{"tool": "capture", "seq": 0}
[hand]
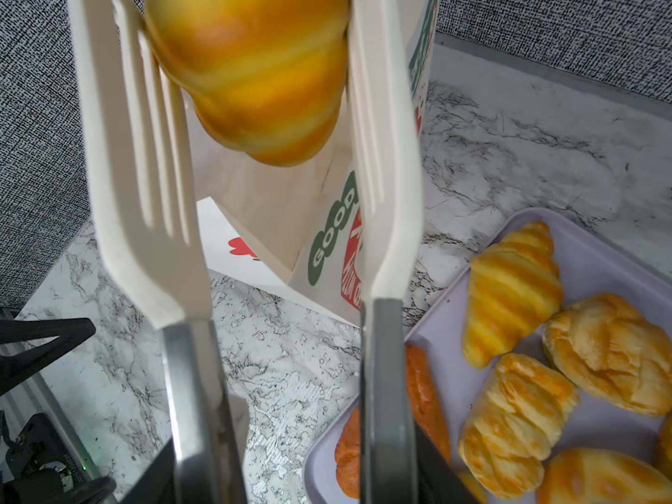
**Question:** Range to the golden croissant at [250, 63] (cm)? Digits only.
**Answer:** 7.6

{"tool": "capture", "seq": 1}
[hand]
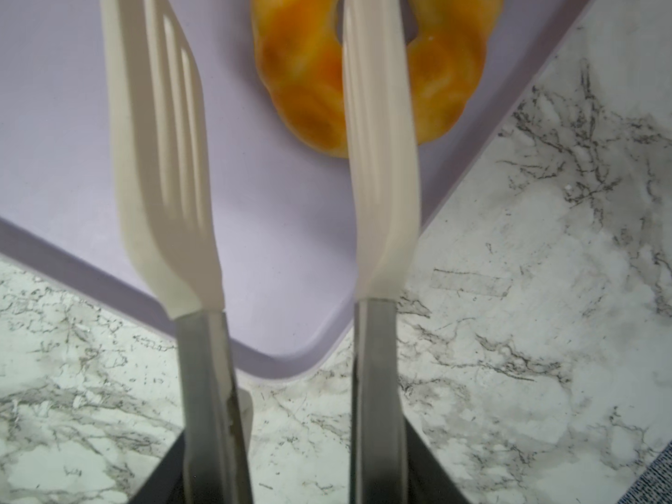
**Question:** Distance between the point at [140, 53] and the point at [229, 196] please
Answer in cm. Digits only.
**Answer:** 8.8

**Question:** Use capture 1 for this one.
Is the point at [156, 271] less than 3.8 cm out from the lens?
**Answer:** no

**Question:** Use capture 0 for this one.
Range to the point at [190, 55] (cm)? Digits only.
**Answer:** 7.2

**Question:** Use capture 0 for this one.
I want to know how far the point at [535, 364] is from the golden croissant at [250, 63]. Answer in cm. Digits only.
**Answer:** 32.7

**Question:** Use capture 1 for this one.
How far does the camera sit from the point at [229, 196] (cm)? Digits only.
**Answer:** 14.8

